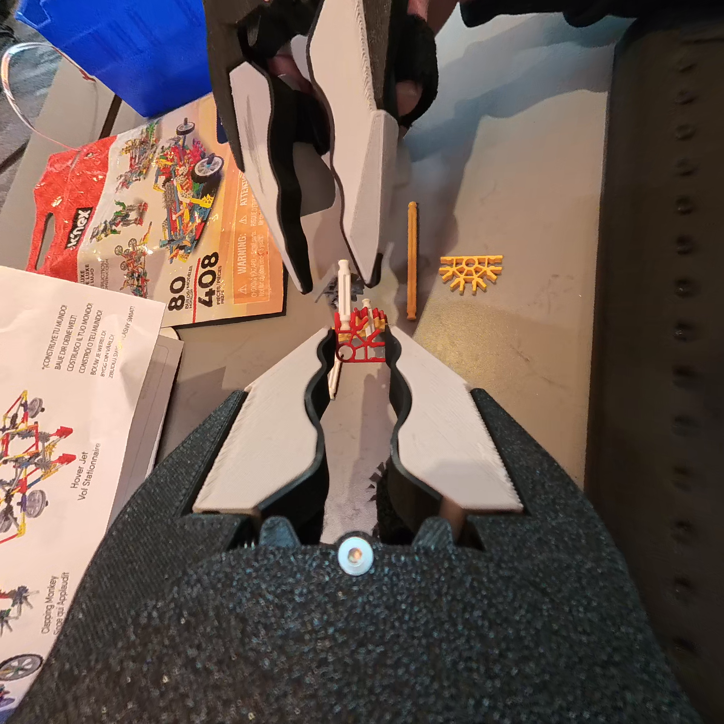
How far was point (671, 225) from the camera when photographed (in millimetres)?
152

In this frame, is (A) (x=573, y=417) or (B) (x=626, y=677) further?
(A) (x=573, y=417)

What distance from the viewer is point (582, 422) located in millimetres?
165

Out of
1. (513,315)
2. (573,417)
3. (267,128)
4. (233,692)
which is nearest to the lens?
(233,692)

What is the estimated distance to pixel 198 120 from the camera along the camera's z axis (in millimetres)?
298

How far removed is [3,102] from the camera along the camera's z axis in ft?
7.24

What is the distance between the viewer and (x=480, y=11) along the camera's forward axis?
17.9cm

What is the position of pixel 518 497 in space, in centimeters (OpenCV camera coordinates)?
(3.3, 2.9, 6.4)

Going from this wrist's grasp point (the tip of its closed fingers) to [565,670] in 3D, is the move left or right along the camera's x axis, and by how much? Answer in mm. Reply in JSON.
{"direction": "right", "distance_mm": 27}

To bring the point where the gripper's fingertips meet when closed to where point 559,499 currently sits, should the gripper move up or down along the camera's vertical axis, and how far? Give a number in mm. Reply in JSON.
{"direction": "down", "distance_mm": 44}

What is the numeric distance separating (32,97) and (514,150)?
3.46m

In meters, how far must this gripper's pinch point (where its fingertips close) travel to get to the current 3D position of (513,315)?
0.10

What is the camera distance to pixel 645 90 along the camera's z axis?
0.17m

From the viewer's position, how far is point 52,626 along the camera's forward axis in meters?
0.12

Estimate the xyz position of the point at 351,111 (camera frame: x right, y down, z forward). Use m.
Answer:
(-0.004, -0.096, 0.116)

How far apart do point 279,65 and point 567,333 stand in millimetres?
204

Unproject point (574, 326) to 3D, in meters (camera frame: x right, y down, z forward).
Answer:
(0.122, -0.020, 0.175)

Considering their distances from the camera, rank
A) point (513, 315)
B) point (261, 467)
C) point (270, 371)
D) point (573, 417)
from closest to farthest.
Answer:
point (261, 467)
point (270, 371)
point (573, 417)
point (513, 315)

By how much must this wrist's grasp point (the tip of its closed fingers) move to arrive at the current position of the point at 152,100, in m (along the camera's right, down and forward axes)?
(-0.226, -0.266, 0.176)

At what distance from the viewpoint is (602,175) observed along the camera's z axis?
0.19 metres

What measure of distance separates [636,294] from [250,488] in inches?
7.68

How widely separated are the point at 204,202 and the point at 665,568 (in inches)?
15.19

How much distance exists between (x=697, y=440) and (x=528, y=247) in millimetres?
129

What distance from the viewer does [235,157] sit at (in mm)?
153

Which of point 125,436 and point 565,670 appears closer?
point 565,670

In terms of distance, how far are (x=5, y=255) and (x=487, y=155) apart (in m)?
0.57

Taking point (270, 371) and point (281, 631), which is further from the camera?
point (270, 371)
